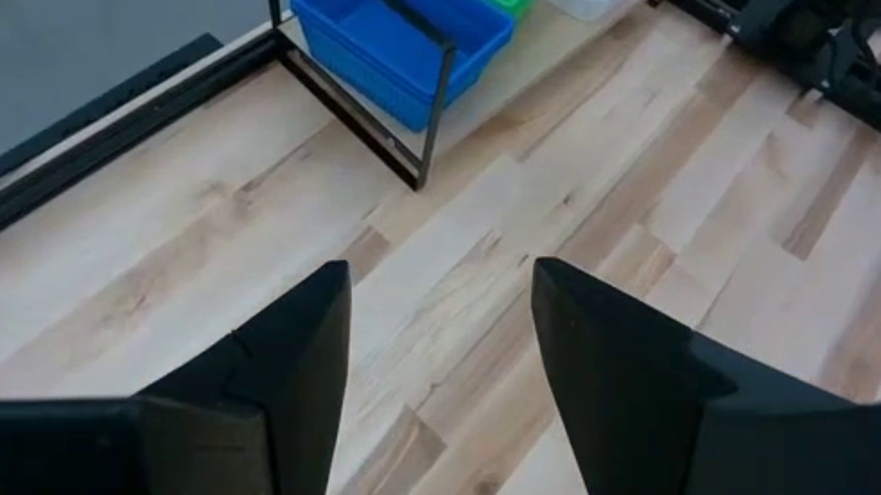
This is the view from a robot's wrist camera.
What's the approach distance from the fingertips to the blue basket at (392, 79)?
~35.1 cm

